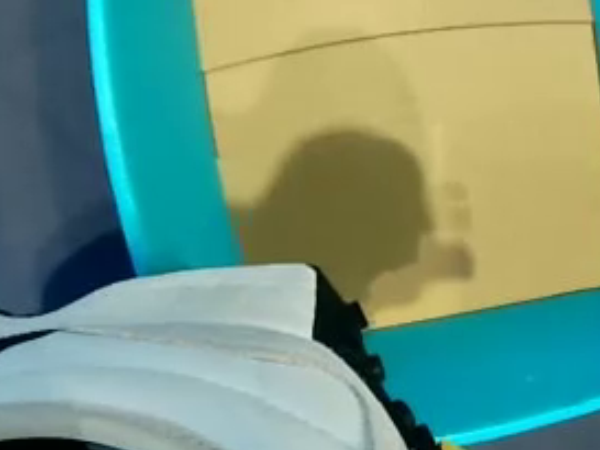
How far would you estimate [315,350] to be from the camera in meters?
0.098

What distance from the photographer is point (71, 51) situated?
1.051 feet

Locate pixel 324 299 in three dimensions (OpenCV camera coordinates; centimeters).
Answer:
(0.7, 2.1, 12.8)

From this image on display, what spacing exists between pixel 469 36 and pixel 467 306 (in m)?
0.199

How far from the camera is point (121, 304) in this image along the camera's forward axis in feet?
0.400

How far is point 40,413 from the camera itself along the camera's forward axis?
0.079 metres

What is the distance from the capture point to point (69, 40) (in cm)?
31.9

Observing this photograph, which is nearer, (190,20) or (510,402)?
(510,402)

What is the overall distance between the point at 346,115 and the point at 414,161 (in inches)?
2.23

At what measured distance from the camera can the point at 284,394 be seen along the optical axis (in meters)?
0.083

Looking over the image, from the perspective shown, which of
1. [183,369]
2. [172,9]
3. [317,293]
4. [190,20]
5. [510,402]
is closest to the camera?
[183,369]

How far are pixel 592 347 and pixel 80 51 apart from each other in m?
0.423

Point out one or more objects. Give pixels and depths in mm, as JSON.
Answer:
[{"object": "empty shoebox", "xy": [146, 176], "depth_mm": 208}, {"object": "white sneaker", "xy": [201, 391], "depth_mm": 83}]

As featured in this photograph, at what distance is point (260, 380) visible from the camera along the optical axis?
8.5cm

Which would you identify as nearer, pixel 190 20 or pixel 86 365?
pixel 86 365

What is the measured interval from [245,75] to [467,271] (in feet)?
0.695

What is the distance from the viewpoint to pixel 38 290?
14.42 inches

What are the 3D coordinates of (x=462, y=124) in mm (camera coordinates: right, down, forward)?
(109, -72, 300)
